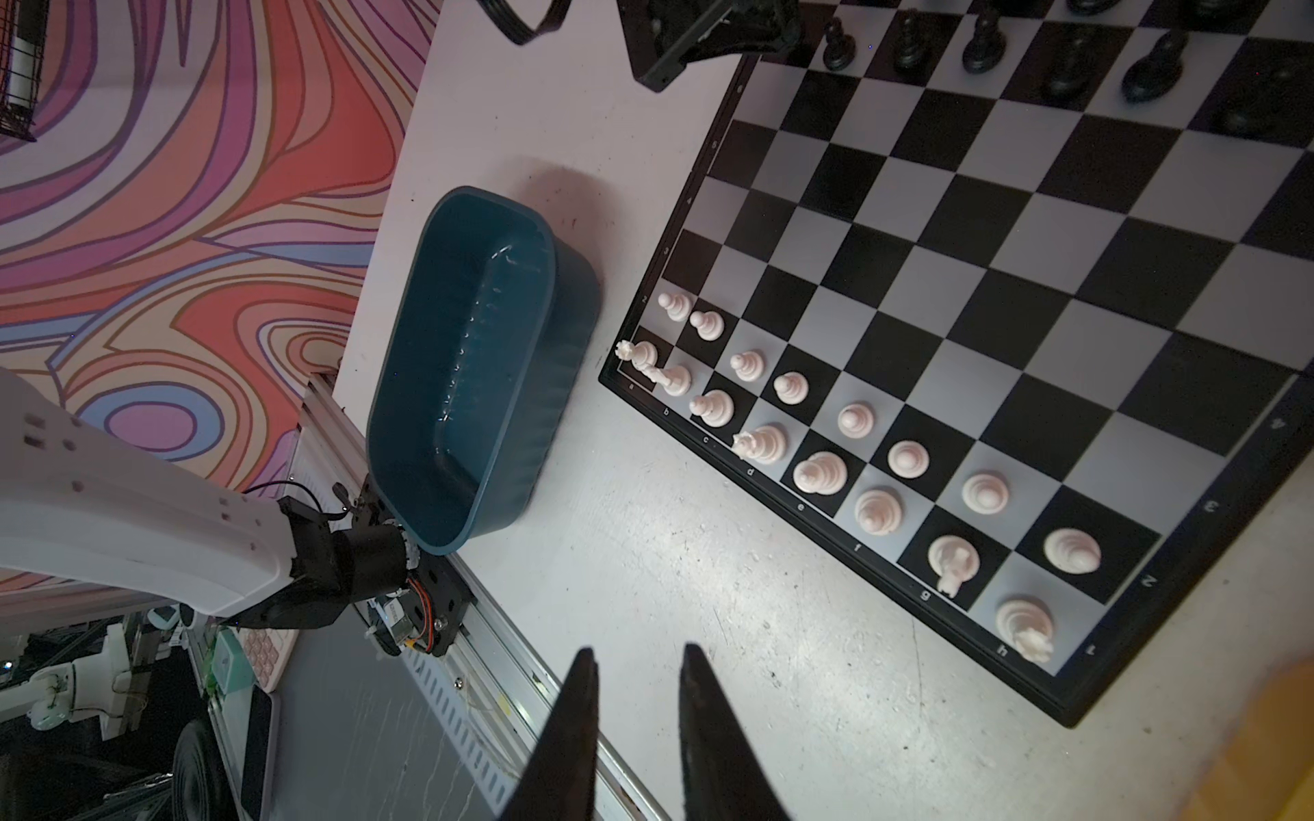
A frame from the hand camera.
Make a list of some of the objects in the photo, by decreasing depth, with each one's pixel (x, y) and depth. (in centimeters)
- blue plastic bin: [497, 316], 41.1 cm
- white chess piece: [678, 306], 28.1 cm
- white chess piece: [710, 326], 26.8 cm
- white chess piece: [716, 408], 26.2 cm
- white chess piece: [749, 365], 25.2 cm
- white chess piece: [792, 388], 24.1 cm
- white chess piece: [766, 444], 24.1 cm
- black chess piece: [839, 52], 24.0 cm
- white chess piece: [857, 420], 22.0 cm
- white chess piece: [906, 458], 21.0 cm
- white chess piece: [822, 473], 20.6 cm
- black chess piece: [986, 48], 20.3 cm
- white chess piece: [877, 512], 20.2 cm
- black and white chessboard: [1024, 345], 19.5 cm
- white chess piece: [983, 493], 18.9 cm
- white chess piece: [955, 560], 18.3 cm
- white chess piece: [1024, 624], 17.8 cm
- black chess piece: [1152, 75], 17.3 cm
- white chess piece: [1070, 551], 17.3 cm

